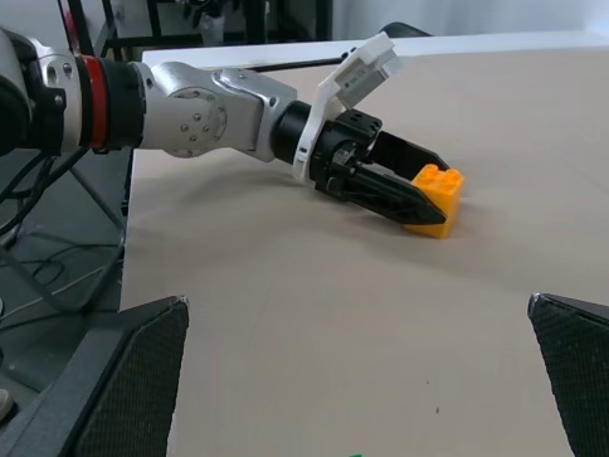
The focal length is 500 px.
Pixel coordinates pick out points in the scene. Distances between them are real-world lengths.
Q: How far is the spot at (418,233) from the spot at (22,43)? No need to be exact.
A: 288 mm or so.
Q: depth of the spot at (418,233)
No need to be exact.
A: Estimated at 352 mm.
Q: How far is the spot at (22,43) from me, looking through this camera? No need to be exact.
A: I'd estimate 319 mm.
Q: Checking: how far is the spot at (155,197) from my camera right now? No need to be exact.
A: That's 402 mm.
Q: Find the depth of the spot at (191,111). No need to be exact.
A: Somewhere near 361 mm.
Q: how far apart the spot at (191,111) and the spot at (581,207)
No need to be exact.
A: Somewhere around 303 mm.
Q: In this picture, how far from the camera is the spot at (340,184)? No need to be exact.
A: About 363 mm from the camera.
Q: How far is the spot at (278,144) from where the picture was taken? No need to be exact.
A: 392 mm from the camera.
